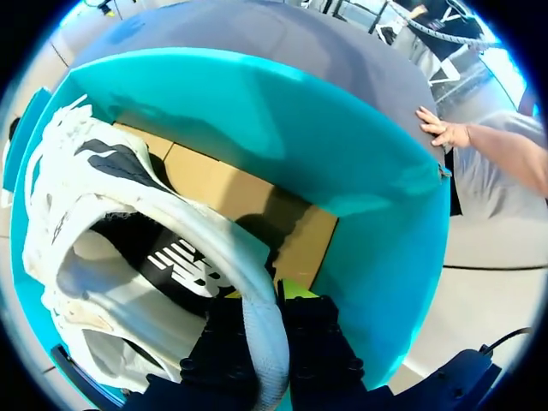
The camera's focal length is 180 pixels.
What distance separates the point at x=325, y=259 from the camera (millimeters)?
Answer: About 180 millimeters.
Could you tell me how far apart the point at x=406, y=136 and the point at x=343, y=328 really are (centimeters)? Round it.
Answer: About 12 centimeters.
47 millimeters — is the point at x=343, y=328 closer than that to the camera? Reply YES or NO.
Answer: NO.
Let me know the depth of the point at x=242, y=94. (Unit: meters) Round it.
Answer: About 0.08 meters.
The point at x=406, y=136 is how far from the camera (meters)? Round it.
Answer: About 0.06 meters.
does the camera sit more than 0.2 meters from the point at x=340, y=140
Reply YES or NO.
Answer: NO.
